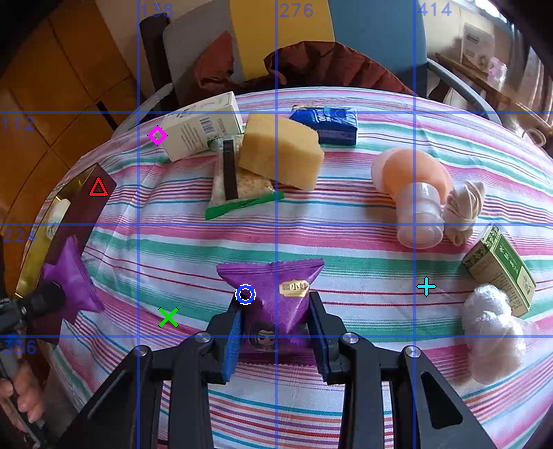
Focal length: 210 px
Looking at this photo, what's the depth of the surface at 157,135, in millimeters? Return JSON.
{"value_mm": 197}
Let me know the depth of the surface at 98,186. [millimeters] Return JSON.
{"value_mm": 226}
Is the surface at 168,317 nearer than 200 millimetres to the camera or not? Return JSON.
{"value": true}
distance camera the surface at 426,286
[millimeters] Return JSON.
{"value_mm": 116}
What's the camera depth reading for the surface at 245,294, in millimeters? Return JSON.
{"value_mm": 99}
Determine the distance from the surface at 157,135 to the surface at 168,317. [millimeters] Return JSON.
{"value_mm": 199}
